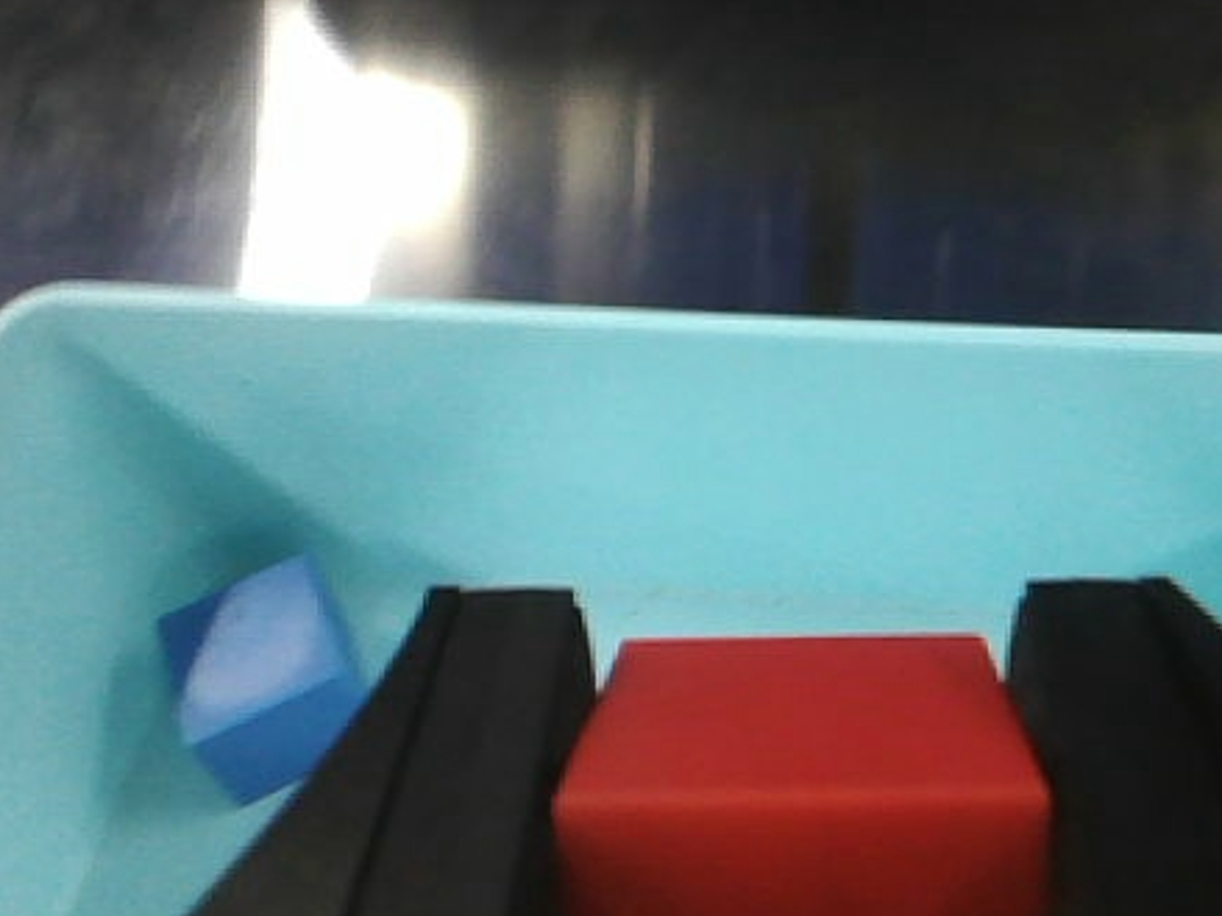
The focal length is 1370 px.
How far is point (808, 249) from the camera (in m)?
0.43
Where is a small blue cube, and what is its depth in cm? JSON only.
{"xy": [271, 689], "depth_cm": 30.0}
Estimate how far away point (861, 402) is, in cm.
29.1
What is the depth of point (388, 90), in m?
0.48
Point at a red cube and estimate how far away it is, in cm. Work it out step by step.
Pixel: (783, 808)
Opposite edges: (558, 826), (1048, 826)
Size in the image = 1048 - 558 = 490 px
Actual size: about 3.2 cm
Depth = focal length * actual size / size in the image = 1370 * 3.2 / 490 = 8.9 cm
